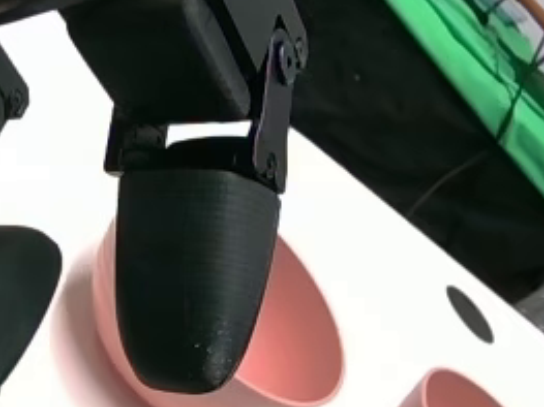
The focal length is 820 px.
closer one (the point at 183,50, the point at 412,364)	The point at 183,50.
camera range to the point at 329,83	1034 mm.
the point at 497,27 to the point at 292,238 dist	1020 mm.
